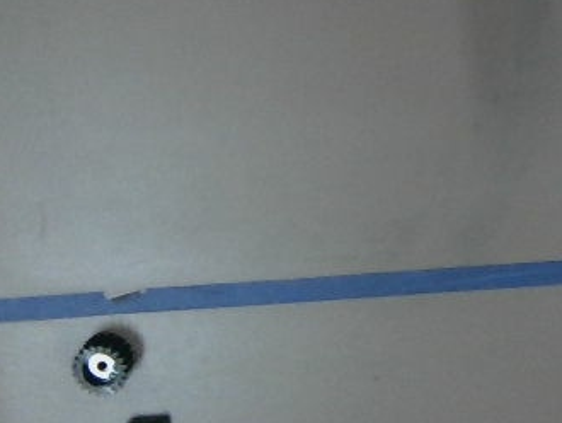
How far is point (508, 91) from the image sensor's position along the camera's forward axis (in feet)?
0.92

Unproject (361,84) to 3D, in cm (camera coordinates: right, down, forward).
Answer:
(3.0, -4.6, 28.7)

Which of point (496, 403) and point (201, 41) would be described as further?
point (496, 403)

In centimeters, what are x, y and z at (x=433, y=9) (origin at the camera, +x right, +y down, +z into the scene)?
(5.4, -7.2, 27.6)

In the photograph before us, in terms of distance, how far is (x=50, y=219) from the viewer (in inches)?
12.33

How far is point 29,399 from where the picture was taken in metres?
0.34

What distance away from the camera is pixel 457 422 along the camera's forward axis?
1.052 ft

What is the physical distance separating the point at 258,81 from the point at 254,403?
12.9 cm

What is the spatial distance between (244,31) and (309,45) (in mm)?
24

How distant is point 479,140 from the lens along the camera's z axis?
0.29 metres

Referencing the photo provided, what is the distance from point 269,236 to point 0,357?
4.69 inches

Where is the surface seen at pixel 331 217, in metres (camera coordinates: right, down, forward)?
(0.019, 0.002, 0.302)

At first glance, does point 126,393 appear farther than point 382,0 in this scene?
Yes

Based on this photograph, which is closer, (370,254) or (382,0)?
(382,0)

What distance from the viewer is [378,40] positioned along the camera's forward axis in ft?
0.92

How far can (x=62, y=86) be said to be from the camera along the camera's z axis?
0.30 m

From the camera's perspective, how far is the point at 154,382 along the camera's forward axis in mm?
328

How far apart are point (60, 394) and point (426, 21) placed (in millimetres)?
206

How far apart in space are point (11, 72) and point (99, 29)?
0.04 meters

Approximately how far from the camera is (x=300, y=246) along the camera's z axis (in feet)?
1.01

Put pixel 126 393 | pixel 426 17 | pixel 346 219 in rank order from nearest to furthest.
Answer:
pixel 426 17, pixel 346 219, pixel 126 393

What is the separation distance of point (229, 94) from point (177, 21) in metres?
0.03

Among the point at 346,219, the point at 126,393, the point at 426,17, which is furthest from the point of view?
the point at 126,393
